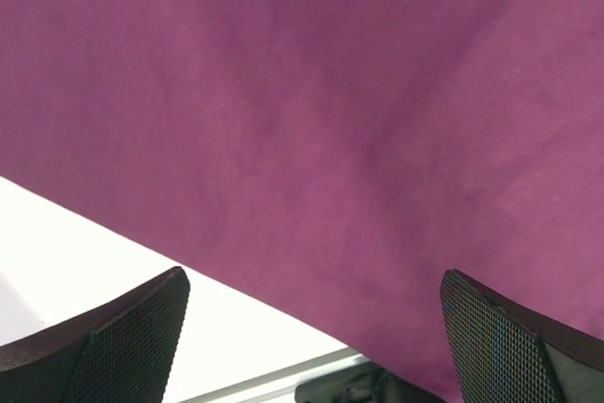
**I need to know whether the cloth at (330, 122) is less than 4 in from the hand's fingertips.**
no

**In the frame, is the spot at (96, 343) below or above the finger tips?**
below

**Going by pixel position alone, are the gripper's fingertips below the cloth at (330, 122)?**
yes

